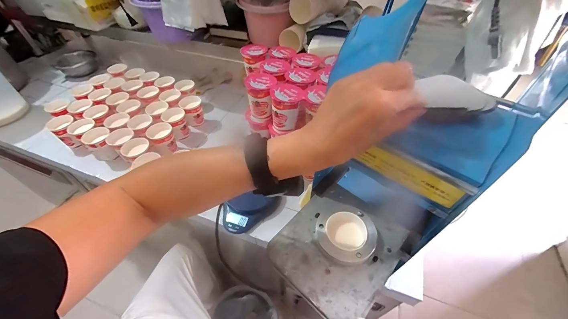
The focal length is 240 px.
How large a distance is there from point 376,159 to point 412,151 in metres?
0.057

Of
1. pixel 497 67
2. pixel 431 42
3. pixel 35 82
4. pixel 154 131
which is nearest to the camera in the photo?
pixel 497 67

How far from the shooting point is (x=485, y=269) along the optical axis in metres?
1.232

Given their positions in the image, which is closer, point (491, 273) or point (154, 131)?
point (154, 131)

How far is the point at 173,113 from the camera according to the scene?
2.421 feet

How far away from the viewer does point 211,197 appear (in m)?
0.294

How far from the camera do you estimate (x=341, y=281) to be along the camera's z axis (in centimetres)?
37.2

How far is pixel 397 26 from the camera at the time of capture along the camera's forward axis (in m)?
0.374

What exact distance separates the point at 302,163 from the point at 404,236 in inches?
10.30

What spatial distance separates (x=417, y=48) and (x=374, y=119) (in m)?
0.451

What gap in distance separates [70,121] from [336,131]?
843mm

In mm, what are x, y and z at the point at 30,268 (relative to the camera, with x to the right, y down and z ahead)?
(-191, 82, 182)

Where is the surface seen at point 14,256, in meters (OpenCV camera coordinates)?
(-0.209, 0.075, 0.187)

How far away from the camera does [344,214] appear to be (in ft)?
1.404

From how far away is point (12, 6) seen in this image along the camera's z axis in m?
1.067

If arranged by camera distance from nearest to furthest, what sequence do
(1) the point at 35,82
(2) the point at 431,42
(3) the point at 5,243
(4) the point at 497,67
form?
1. (3) the point at 5,243
2. (4) the point at 497,67
3. (2) the point at 431,42
4. (1) the point at 35,82

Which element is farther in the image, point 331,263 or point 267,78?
point 267,78

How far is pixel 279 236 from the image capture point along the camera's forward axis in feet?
1.375

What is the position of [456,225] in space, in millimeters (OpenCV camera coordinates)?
(1044, 400, 1463)

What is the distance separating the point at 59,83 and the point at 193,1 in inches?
33.35

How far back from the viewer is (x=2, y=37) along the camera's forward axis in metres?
1.188

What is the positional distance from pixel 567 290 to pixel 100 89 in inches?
84.79

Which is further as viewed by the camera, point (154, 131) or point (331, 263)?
point (154, 131)
